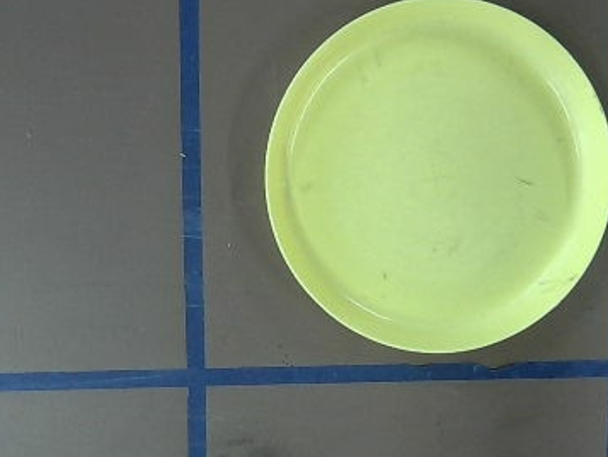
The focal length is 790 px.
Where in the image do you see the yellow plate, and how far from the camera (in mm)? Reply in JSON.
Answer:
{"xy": [441, 173], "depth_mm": 429}

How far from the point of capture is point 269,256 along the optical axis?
430mm

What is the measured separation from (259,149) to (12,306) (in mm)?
156

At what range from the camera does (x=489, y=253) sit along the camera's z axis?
43.2 cm

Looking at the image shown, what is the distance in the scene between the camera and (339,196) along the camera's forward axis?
0.426 m

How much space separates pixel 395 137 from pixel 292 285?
0.323ft

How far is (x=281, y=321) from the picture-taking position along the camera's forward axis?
0.432 m

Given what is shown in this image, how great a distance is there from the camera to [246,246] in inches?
16.88

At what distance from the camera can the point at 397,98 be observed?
42.5 centimetres

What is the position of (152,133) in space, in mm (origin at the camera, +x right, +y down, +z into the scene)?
(-80, -50, 423)

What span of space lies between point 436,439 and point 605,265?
137 mm

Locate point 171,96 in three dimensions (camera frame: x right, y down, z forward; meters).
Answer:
(-0.070, -0.070, 0.422)

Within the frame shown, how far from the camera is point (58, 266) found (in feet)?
1.393

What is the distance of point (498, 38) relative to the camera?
42.0 cm

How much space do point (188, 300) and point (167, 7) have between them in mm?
155
